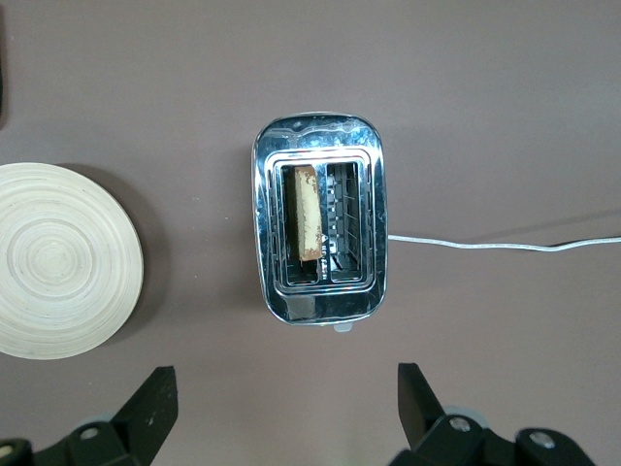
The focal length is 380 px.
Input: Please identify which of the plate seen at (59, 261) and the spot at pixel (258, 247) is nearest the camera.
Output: The spot at pixel (258, 247).
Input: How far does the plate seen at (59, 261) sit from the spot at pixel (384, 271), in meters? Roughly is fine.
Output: 0.50 meters.
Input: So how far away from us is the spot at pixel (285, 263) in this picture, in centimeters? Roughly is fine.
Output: 45 centimeters.
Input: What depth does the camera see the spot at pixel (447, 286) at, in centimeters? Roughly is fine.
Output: 64 centimeters.
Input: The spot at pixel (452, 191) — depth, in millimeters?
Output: 621 millimeters.
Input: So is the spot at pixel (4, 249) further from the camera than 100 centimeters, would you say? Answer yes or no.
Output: No.
